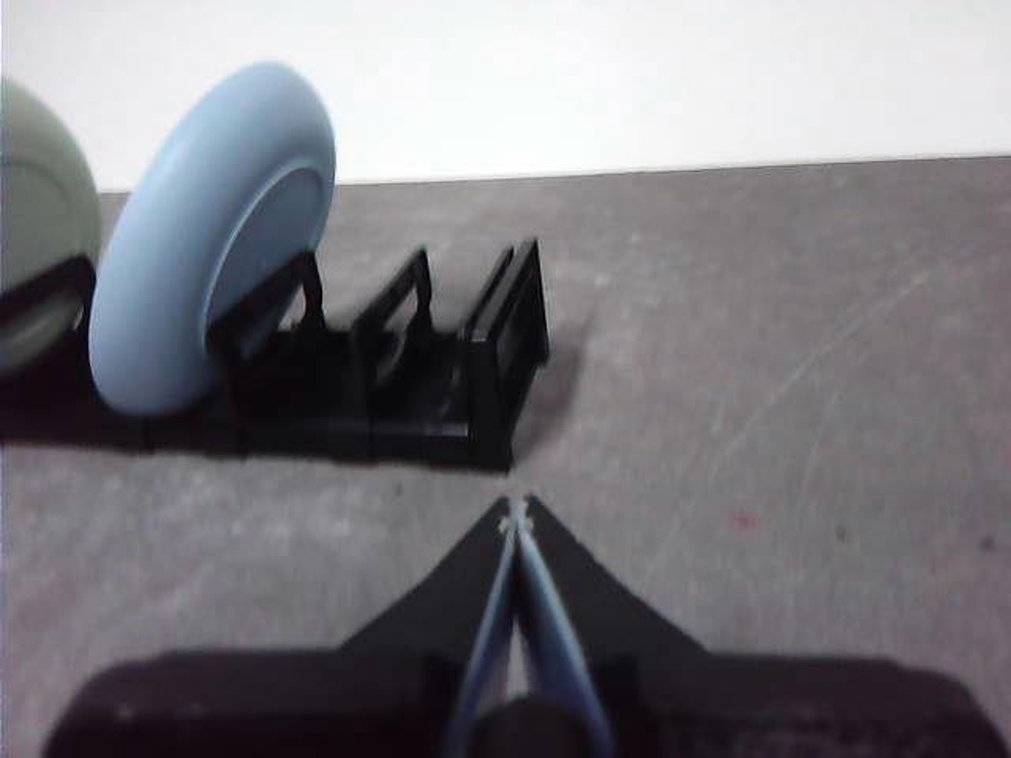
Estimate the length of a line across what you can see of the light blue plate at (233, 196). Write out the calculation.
Physical size ≈ 17.6 cm
Opposite edges: (98, 389), (314, 93)
Size in the image = √((314 − 98)² + (389 − 93)²) = 366 px
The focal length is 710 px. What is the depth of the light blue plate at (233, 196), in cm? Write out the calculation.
Distance from the camera = focal length × physical size / size in the image = 710 × 17.6 / 366 = 34.1 cm
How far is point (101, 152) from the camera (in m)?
0.90
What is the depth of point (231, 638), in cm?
27.9
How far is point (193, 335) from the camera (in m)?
0.34
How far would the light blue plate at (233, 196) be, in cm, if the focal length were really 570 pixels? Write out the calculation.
Distance from the camera = focal length × physical size / size in the image = 570 × 17.6 / 366 = 27.4 cm
